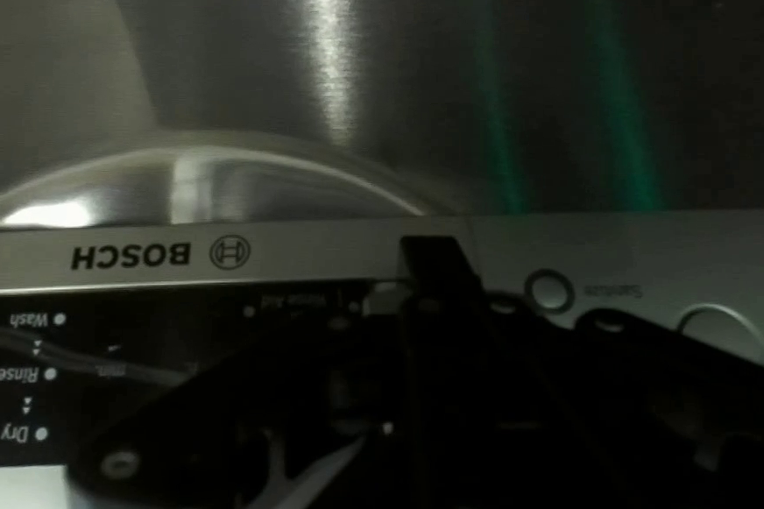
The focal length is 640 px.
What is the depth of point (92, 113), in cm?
24.2
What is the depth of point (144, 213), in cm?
20.9
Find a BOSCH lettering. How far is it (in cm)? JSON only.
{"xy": [108, 256], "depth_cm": 18.1}
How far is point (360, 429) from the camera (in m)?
0.124
